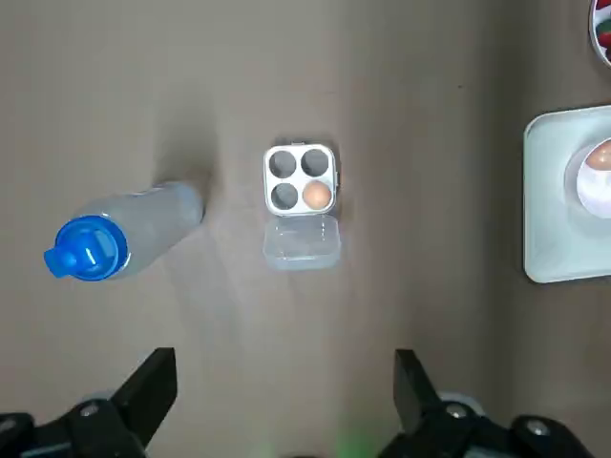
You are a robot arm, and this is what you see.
**Question:** Estimate depth: the surface at (451, 202).
A: 57.7 cm B: 39.0 cm
**Answer:** A

**Question:** camera to the surface at (556, 255) distance pls
A: 59.4 cm B: 29.6 cm
**Answer:** A

**Question:** What distance is the surface at (268, 24) from the camera at?
A: 460.4 cm B: 52.1 cm C: 107.8 cm D: 222.7 cm
**Answer:** B

